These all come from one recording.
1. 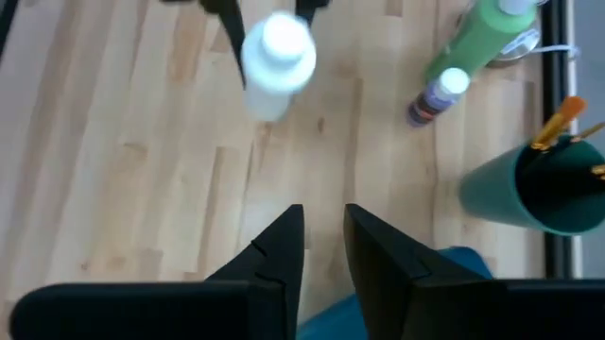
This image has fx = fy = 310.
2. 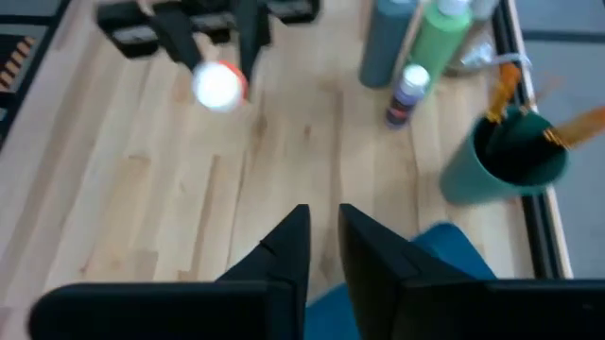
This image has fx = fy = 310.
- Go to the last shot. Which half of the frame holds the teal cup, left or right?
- right
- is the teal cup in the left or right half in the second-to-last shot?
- right
